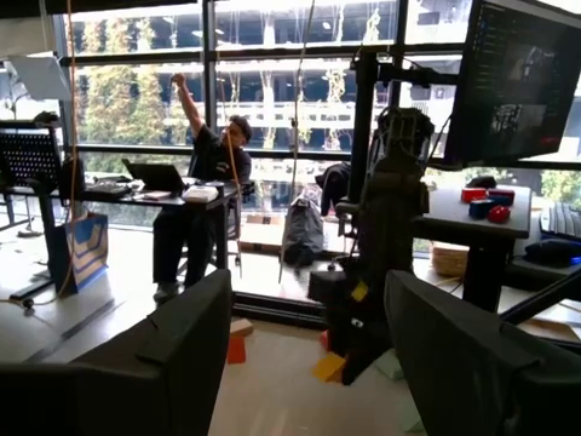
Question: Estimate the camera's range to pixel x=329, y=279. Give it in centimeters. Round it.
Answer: 45 cm.

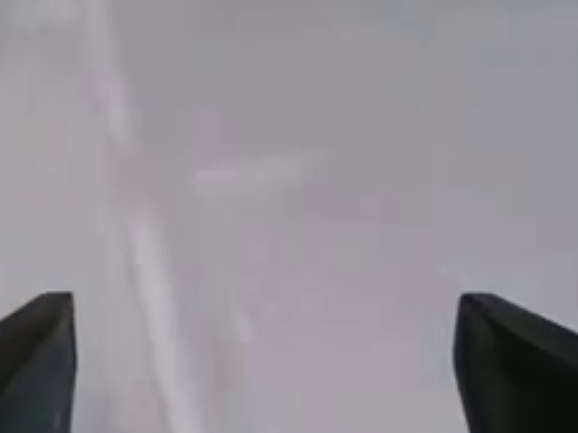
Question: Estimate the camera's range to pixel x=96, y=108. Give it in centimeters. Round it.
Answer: 27 cm.

